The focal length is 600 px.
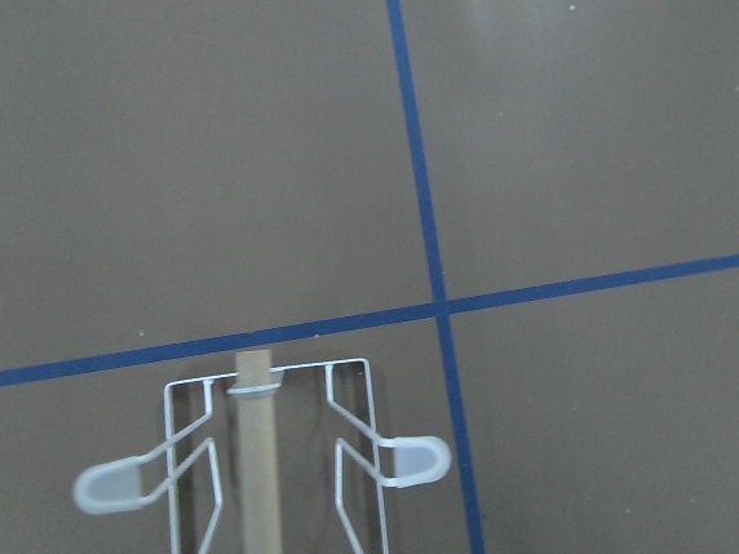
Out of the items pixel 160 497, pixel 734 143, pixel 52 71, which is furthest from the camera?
pixel 734 143

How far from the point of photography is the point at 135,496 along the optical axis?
0.242 meters

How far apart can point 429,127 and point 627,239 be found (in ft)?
0.560

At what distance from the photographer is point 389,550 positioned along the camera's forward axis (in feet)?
1.316

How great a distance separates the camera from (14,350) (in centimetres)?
39.2

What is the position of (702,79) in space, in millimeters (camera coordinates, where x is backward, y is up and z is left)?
(-469, 157, -264)

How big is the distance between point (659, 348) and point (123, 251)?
15.28 inches

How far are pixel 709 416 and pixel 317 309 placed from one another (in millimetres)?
300

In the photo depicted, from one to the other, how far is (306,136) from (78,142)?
0.155 m

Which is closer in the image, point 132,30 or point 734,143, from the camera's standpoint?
point 132,30

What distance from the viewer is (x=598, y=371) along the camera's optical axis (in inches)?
17.03

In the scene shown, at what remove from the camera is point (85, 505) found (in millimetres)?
240

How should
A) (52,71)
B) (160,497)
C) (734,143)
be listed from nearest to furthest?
(160,497) → (52,71) → (734,143)

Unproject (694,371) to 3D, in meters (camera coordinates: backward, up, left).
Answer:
(-0.440, -0.070, -0.242)

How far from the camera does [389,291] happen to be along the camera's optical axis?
0.423 metres

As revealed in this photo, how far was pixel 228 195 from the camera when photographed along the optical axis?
41.9 cm

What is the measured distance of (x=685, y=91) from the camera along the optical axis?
0.466 m

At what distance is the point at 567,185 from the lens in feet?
1.466

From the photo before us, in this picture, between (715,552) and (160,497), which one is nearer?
(160,497)

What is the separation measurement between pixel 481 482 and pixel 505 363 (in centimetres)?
8.4

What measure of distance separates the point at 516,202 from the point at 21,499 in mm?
387

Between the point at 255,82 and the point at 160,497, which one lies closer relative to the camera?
the point at 160,497

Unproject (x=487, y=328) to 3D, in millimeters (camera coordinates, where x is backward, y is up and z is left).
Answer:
(-428, -37, -85)
